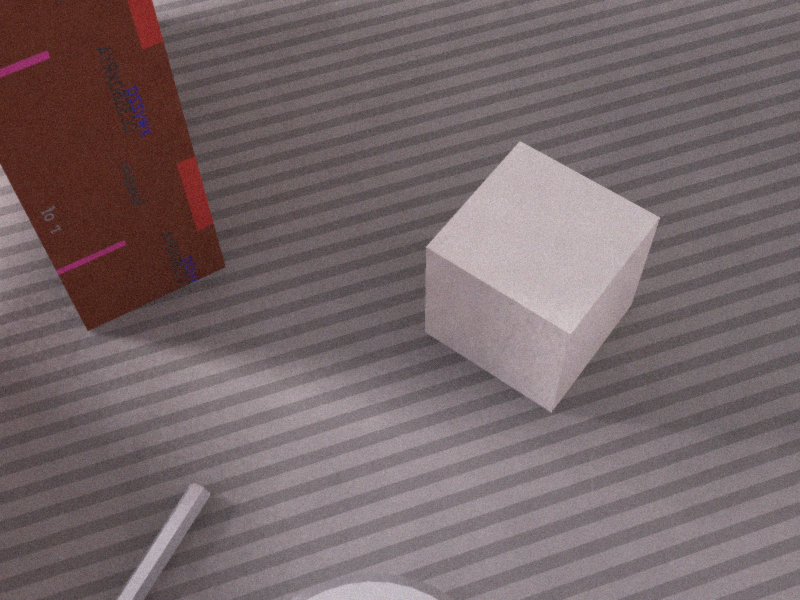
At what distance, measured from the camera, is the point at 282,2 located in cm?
51.1

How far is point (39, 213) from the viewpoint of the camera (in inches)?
13.90

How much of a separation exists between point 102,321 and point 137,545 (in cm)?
9.2

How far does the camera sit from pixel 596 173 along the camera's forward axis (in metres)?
0.454

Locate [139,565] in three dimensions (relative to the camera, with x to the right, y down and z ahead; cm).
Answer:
(-8.8, 8.9, 36.0)

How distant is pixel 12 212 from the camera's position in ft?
1.467

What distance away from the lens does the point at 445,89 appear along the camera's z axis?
480 mm

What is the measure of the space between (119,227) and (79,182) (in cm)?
3.1

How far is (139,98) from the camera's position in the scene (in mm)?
337

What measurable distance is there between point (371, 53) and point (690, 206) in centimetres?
16.1

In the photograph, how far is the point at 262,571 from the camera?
36.5 centimetres

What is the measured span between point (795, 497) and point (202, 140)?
0.280m

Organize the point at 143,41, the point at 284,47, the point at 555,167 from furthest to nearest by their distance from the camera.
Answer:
the point at 284,47 > the point at 555,167 > the point at 143,41

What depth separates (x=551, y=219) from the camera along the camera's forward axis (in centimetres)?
37.0

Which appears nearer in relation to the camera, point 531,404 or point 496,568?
point 496,568

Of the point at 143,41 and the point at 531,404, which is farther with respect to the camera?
the point at 531,404

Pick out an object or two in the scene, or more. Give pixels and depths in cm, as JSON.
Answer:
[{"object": "block", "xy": [535, 273], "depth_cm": 35.9}]

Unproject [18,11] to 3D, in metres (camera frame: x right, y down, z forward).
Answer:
(-0.104, -0.078, 0.290)
